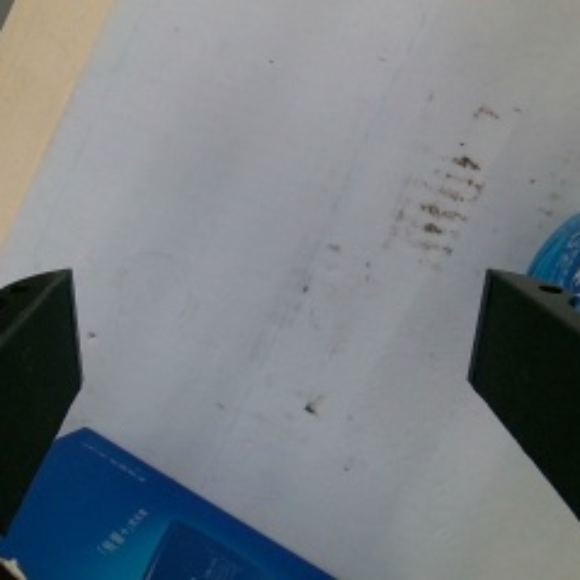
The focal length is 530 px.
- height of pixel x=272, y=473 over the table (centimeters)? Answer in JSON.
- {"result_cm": 0.0}
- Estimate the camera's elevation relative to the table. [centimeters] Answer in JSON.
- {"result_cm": 34.2}
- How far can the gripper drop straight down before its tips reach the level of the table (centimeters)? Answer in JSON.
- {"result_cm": 23.0}
